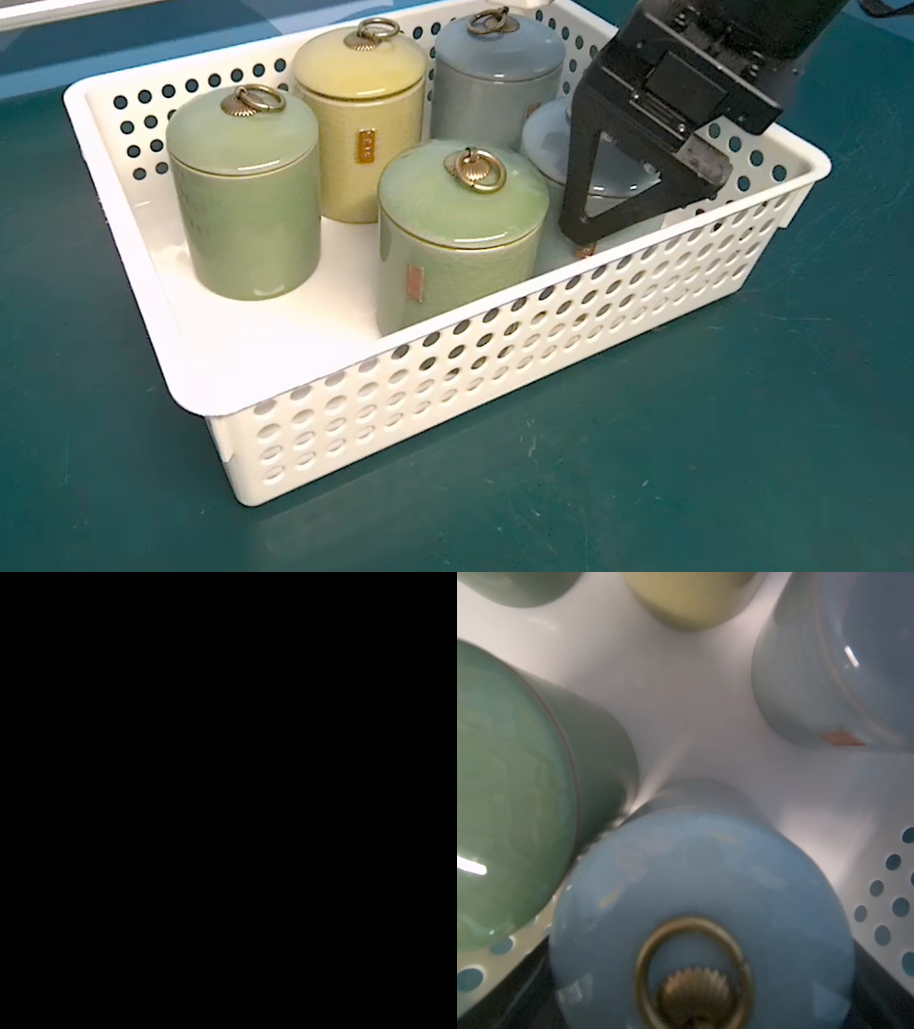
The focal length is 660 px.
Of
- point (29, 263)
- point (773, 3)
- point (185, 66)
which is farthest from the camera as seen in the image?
point (185, 66)

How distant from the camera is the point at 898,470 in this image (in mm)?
332

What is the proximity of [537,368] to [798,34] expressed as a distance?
0.164 meters

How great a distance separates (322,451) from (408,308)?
7.8 cm

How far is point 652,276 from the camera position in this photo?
337 mm

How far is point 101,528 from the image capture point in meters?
0.257

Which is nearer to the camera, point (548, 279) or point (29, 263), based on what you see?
point (548, 279)

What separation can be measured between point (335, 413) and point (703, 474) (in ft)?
0.566

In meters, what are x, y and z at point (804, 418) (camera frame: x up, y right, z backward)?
(-0.061, 0.165, -0.345)

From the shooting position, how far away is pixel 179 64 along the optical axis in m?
0.383

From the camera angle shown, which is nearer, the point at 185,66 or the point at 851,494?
the point at 851,494

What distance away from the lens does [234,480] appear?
0.256 meters

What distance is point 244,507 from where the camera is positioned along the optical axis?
273 mm

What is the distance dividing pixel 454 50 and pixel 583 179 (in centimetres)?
14.2

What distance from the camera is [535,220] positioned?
11.73 inches

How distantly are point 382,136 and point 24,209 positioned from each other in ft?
0.771

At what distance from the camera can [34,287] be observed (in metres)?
0.343

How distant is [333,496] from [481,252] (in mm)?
119

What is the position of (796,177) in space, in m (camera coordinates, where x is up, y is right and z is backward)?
(0.047, 0.161, -0.351)

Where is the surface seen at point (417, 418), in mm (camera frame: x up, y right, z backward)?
(-57, -20, -299)

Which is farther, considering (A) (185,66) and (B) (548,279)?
(A) (185,66)

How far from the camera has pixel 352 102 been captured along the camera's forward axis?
1.201ft

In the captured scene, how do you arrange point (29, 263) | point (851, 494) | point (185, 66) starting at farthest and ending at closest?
point (185, 66) → point (29, 263) → point (851, 494)
